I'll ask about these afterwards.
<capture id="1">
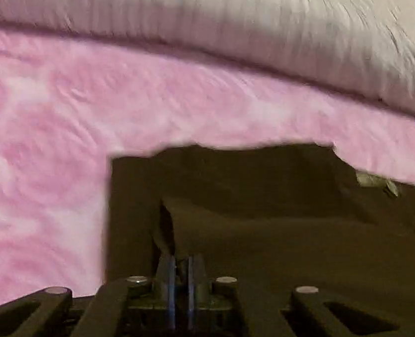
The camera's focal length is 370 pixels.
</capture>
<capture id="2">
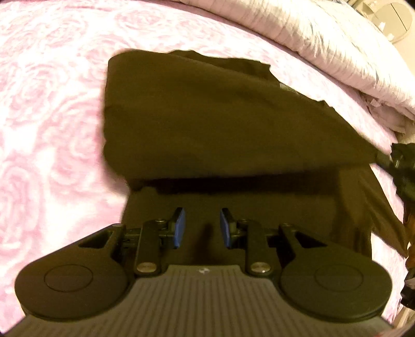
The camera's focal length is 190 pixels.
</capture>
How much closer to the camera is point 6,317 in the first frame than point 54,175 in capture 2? 9.1cm
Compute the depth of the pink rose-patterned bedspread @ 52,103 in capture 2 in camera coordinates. roughly 18.7cm
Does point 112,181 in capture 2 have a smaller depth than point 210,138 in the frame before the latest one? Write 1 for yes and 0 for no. 1
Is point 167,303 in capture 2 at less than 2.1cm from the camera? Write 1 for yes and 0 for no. 0
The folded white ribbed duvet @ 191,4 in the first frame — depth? roughly 42.5cm
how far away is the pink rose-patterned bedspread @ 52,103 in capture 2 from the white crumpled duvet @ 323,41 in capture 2 roughly 61.9cm
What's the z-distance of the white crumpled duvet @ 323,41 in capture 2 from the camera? roughly 36.6cm
